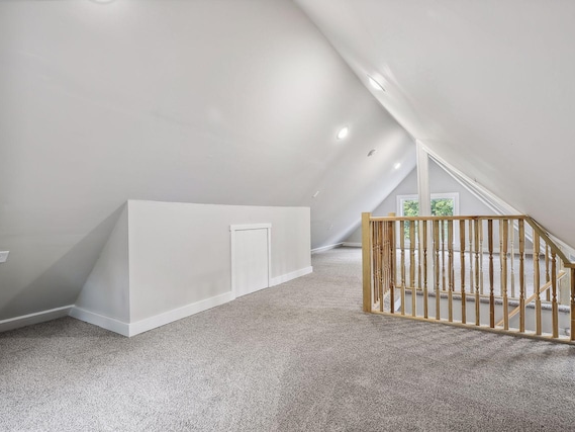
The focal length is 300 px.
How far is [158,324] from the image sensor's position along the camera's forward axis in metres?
2.76

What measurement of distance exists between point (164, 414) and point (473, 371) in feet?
5.73

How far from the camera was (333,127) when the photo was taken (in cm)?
363

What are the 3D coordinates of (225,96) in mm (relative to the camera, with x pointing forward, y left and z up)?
(2300, 462, 904)

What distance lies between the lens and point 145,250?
8.78 ft

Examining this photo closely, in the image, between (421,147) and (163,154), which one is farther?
(421,147)

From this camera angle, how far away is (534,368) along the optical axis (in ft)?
5.80

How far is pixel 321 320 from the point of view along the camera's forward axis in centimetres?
278

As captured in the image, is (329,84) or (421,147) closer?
(329,84)

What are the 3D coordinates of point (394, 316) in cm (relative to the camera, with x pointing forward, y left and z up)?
(278, -101, -94)

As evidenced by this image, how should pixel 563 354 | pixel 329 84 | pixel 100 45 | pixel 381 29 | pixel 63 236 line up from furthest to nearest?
pixel 329 84 → pixel 63 236 → pixel 563 354 → pixel 100 45 → pixel 381 29

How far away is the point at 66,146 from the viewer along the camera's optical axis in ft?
6.22

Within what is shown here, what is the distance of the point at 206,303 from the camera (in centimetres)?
322

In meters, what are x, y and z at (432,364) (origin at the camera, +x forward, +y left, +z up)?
(1.86, -0.92, -0.94)

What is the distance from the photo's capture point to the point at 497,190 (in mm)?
2305

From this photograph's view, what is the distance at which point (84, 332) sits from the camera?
2720 mm

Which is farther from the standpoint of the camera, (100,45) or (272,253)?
(272,253)

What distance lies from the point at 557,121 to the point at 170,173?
2.49 meters

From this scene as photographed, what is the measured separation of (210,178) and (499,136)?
243 centimetres

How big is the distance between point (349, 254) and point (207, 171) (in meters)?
5.24

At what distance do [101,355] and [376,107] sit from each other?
388 centimetres

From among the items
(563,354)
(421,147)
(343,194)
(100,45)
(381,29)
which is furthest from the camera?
(343,194)

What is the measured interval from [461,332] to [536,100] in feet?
7.42
